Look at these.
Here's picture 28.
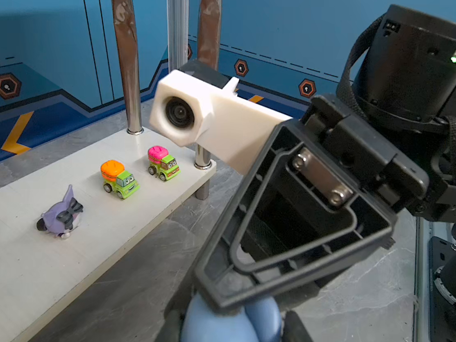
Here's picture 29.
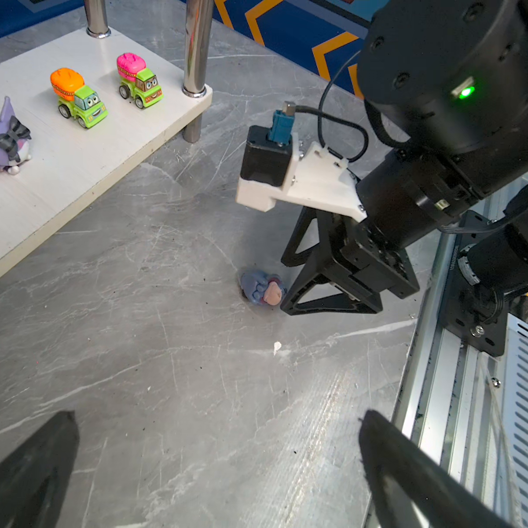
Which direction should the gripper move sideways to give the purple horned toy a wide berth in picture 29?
right
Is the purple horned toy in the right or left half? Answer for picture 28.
left
